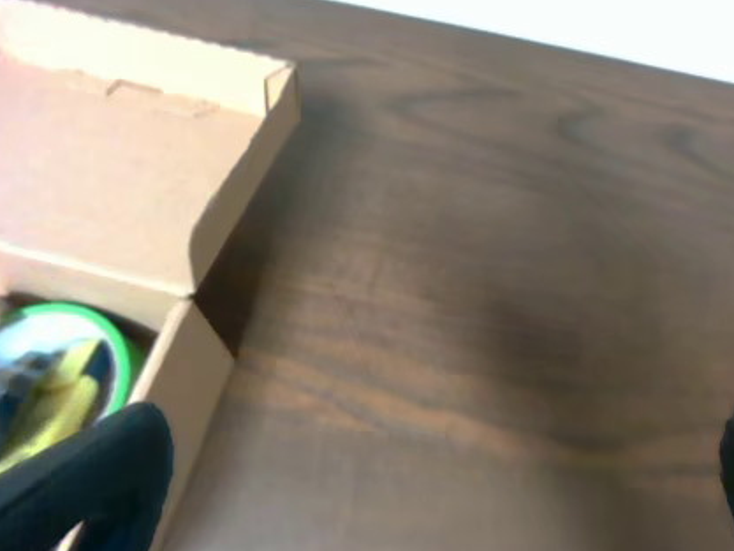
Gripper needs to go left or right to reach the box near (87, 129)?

left

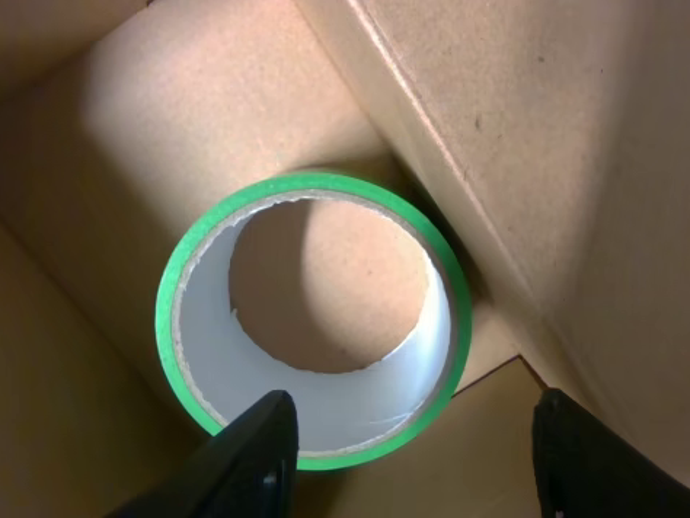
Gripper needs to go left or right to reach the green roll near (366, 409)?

left

